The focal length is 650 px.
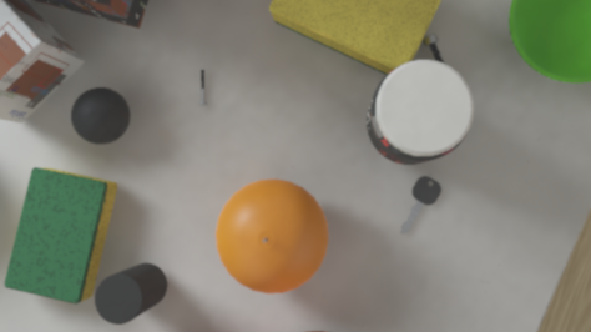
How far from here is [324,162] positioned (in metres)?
0.50

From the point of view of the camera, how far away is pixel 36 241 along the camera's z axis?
482 mm

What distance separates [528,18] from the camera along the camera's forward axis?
482mm

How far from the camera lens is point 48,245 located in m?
0.48

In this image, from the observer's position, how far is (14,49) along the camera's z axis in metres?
0.44

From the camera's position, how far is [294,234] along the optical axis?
42.7 cm

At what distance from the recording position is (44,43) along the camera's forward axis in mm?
441
